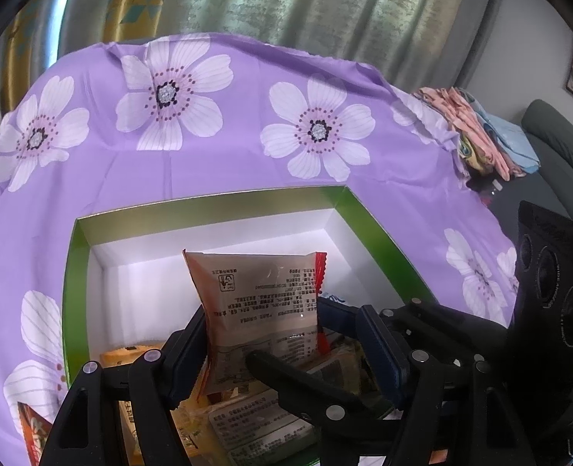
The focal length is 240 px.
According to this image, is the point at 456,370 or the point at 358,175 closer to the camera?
the point at 456,370

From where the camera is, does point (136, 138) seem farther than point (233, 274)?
Yes

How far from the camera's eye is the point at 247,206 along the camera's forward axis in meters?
0.215

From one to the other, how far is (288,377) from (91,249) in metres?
0.192

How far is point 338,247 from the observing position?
285mm

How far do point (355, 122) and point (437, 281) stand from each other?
1.138ft

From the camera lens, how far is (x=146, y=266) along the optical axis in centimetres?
20.0

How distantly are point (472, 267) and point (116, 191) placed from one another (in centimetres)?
62.9

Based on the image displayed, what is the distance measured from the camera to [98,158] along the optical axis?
0.940 feet

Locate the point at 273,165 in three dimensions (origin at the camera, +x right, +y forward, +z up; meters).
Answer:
(-0.021, 0.392, 0.114)

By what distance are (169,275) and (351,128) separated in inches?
17.14

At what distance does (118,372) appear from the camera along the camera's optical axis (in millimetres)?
59

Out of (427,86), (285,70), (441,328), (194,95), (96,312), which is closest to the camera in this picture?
(441,328)

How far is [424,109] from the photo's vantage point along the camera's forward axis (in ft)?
1.509

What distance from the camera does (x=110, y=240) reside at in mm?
165

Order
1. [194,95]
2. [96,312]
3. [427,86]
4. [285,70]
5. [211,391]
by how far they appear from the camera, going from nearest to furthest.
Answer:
[211,391] → [96,312] → [194,95] → [285,70] → [427,86]

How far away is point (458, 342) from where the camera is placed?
0.308 ft

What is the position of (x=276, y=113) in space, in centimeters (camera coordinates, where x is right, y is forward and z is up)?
(-1.9, 40.8, 22.5)

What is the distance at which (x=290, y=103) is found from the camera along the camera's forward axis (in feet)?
1.341

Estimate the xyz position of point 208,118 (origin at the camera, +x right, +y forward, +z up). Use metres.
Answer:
(-0.140, 0.378, 0.209)

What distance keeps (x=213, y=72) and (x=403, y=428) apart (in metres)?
0.479

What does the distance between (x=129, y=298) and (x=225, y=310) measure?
141 millimetres

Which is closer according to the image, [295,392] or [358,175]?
[295,392]
